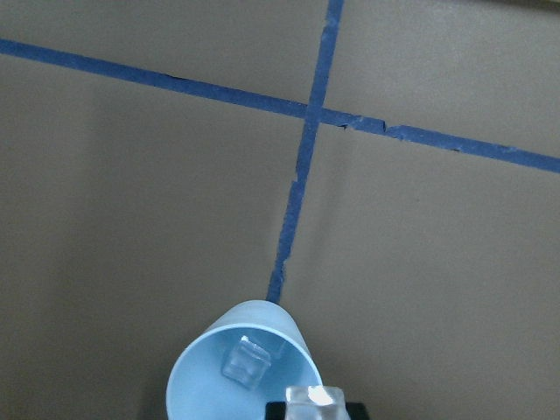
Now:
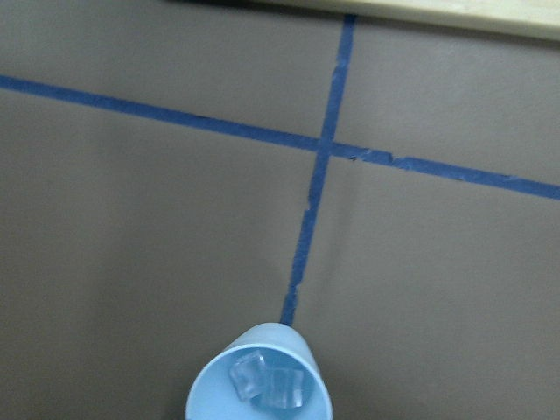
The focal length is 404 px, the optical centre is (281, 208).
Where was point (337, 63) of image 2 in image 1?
[326, 22]
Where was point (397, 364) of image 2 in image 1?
[388, 343]
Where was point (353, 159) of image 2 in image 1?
[345, 127]
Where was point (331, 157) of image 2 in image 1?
[320, 124]
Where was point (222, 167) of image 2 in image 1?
[203, 135]
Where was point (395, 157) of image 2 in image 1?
[389, 126]
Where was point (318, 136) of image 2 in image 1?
[307, 101]
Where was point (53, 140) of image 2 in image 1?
[15, 104]
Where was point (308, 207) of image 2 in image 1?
[296, 179]
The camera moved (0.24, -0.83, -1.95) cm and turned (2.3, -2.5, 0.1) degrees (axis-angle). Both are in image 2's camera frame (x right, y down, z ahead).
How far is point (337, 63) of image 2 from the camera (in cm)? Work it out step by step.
In image 1: (326, 22)
Lens distortion: small
Without the rotation = (326, 22) rotated by (-2.3, 2.5, -0.1) degrees = (343, 40)
Disparity in y = 40 - 63 = -23 px
Pixels from centre = 40 - 208 = -168 px
Depth = (focal length * move down - pixels from centre * move ahead) / disparity = (404 * (-0.83) - (-168) * (-1.95)) / (-23) = (-335.32 - 327.6) / (-23) = -662.92 / (-23) = 28.8 cm
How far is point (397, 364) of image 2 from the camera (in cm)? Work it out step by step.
In image 1: (388, 343)
Lens distortion: small
Without the rotation = (388, 343) rotated by (-2.3, 2.5, -0.1) degrees = (409, 363)
Disparity in x = 409 - 397 = 12 px
Pixels from centre = 409 - 281 = 128 px
Depth = (focal length * move right - pixels from centre * move ahead) / disparity = (404 * 0.24 - 128 * (-1.95)) / 12 = (96.96 - (-249.6)) / 12 = 346.56 / 12 = 28.9 cm
